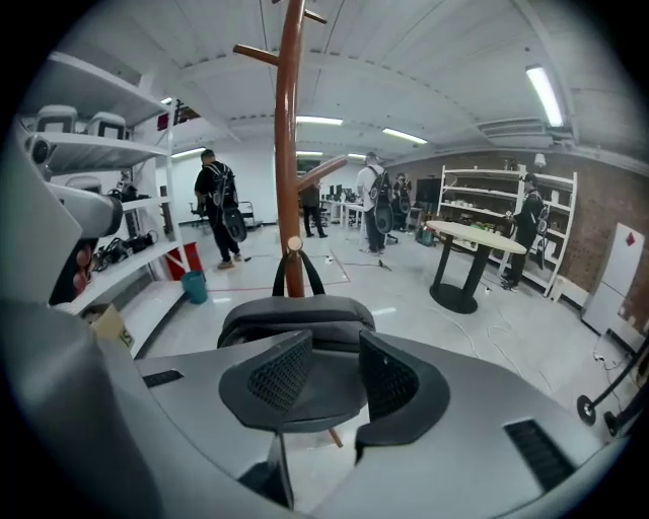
From the camera, how far is the peg at (295, 244), in m? Round it. Leave out the unit.

0.2

Of point (247, 240) and the rack at (291, 153), which one is farther from the camera?

point (247, 240)

How far back from the lens is the bag at (295, 319), in m? Round it. Leave out the unit.

0.2

From where this photo was taken, how far away is point (296, 242), in m? Round it. Leave out the unit.

0.2

Tell me the distance from the viewpoint to point (359, 248). Answer in m. Round it. Leave out the unit.

2.7

How far off is point (364, 234) from whoever took this picture, in m? Round it. Leave out the unit.

2.7

What's the distance to point (230, 307) from the camera position, in m? Round it. Leave out the unit.

1.2

I want to know how far point (416, 236) is from the camera. Answer in m. Round it. Leave out the unit.

3.3

